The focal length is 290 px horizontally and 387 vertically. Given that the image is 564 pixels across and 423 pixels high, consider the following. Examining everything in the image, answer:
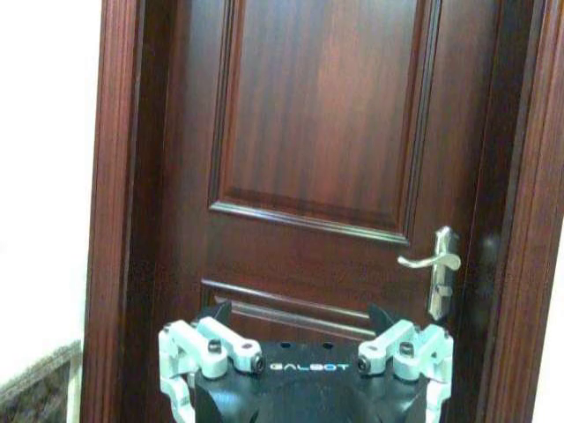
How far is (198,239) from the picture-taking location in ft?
2.08

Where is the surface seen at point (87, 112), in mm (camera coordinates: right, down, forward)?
(-395, -146, 565)

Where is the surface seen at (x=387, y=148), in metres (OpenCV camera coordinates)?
(0.206, -0.097, 0.590)

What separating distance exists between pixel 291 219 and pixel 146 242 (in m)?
0.31

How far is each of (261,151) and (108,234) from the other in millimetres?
322

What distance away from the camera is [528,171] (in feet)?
1.52

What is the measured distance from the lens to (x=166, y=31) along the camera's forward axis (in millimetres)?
602

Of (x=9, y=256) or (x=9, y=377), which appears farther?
(x=9, y=256)

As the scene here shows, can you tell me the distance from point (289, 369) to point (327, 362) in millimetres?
17

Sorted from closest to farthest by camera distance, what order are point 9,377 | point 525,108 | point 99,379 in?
point 9,377 → point 525,108 → point 99,379

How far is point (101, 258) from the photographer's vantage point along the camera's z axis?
0.54 m

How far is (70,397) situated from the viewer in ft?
1.82

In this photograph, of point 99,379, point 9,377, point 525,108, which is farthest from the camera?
point 99,379

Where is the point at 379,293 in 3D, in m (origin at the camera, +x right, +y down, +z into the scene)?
(0.192, 0.127, 0.594)

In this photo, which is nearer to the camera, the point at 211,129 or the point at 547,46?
the point at 547,46

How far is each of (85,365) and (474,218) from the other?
30.91 inches

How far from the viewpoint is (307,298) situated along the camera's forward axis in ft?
2.00

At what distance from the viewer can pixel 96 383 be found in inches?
21.53

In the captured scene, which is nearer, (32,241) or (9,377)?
(9,377)

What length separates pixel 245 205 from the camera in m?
0.62

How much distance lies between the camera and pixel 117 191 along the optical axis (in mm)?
538

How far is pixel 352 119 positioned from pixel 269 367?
0.53m

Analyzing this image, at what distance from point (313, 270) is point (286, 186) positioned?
0.14 metres
